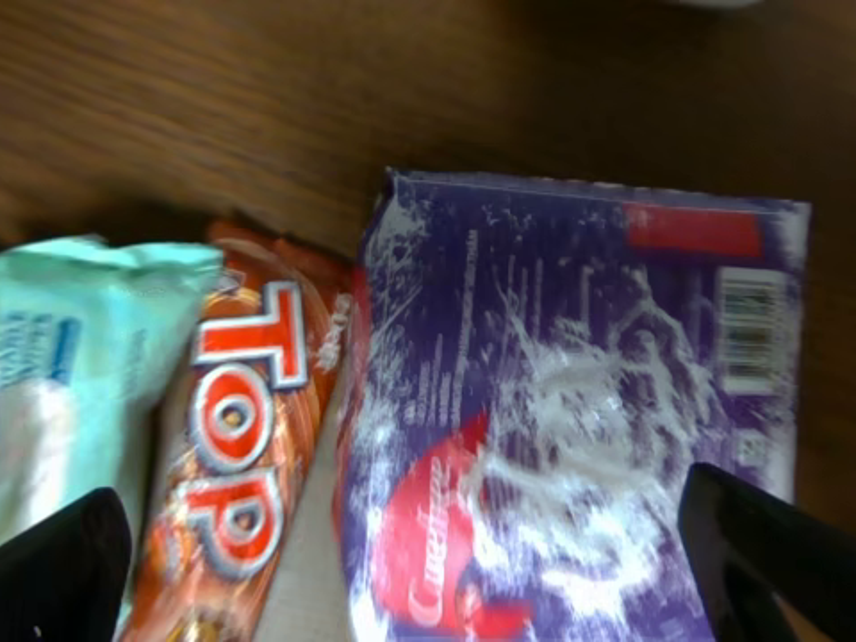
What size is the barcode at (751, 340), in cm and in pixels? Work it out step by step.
Physical size ≈ 3.2 cm
Opposite edges: (751, 270), (751, 393)
Size in the image = 393 − 270 = 123 px
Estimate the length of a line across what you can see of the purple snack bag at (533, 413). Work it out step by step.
Physical size ≈ 12.1 cm
Opposite edges: (344, 402), (794, 430)
Size in the image = √((794 − 344)² + (430 − 402)²) = 451 px
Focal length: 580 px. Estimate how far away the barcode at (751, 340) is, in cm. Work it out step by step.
Depth = focal length × physical size / size in the image = 580 × 3.2 / 123 = 15.1 cm
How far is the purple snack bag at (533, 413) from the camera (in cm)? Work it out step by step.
Depth = focal length × physical size / size in the image = 580 × 12.1 / 451 = 15.6 cm
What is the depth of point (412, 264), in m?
0.144
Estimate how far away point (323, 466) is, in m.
0.198
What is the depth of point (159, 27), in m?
0.190
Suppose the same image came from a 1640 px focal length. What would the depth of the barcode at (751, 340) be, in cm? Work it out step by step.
Depth = focal length × physical size / size in the image = 1640 × 3.2 / 123 = 42.7 cm
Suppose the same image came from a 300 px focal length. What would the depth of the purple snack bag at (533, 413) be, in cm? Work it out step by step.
Depth = focal length × physical size / size in the image = 300 × 12.1 / 451 = 8.0 cm
